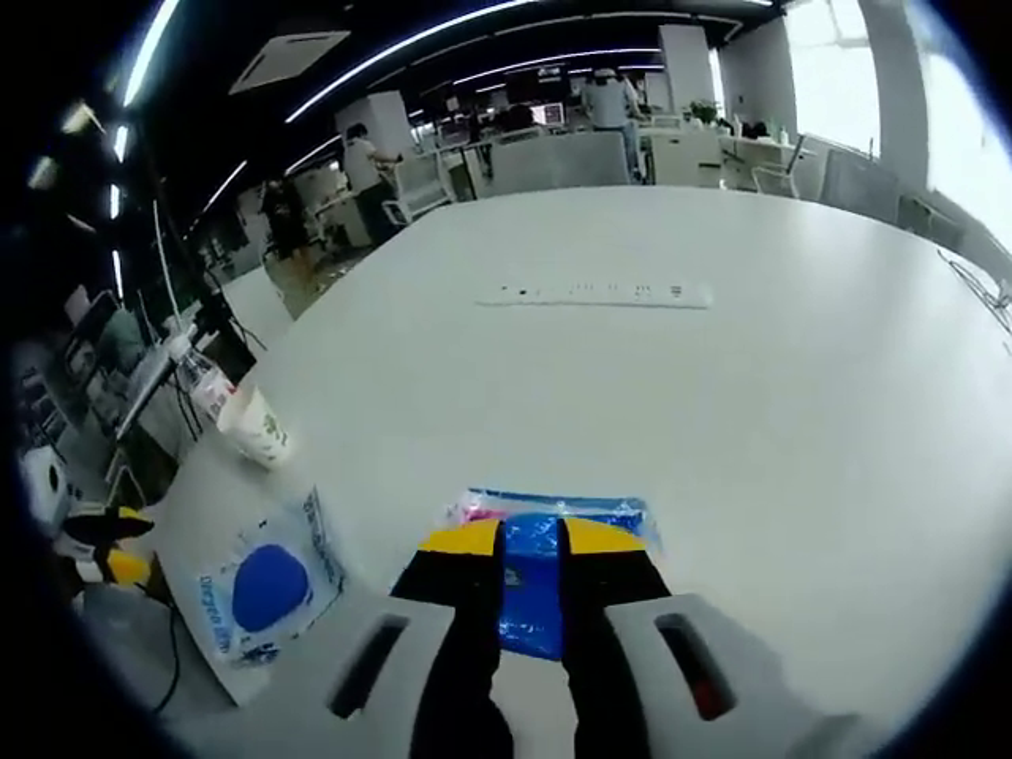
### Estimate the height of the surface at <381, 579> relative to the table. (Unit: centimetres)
0

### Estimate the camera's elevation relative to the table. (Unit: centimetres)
22

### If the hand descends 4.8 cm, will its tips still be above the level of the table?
yes

